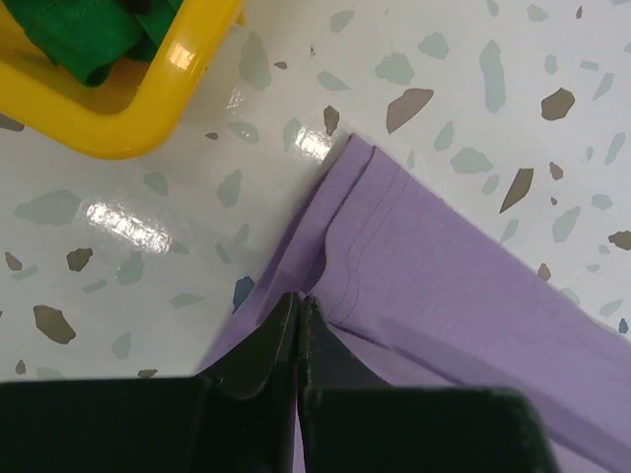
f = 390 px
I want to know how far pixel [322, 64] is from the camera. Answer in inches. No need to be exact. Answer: 7 inches from the camera.
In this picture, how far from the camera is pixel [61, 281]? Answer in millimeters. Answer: It's roughly 167 millimeters from the lens.
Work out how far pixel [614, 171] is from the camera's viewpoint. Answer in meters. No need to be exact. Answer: Roughly 0.21 meters from the viewpoint.
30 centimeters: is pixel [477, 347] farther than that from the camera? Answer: no
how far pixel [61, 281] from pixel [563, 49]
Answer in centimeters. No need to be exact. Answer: I get 26 centimeters.
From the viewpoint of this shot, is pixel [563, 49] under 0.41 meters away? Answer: yes
